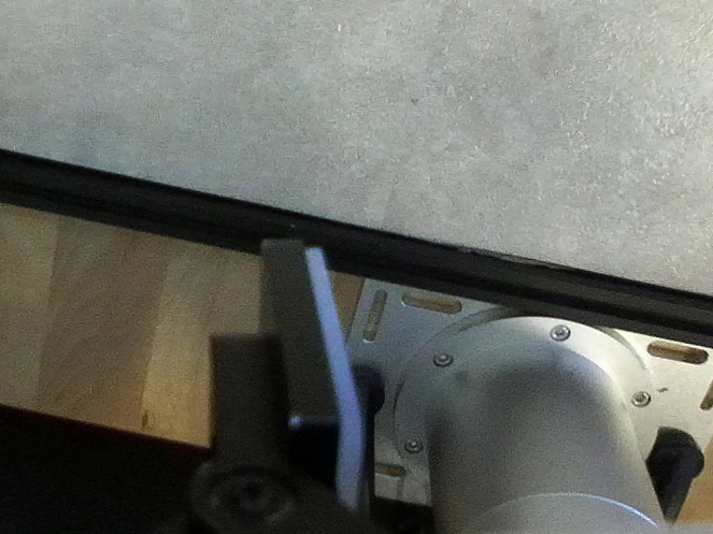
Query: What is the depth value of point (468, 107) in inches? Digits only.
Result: 20
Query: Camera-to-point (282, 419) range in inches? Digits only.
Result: 5
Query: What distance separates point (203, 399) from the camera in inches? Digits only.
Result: 23
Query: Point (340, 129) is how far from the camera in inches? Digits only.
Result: 20
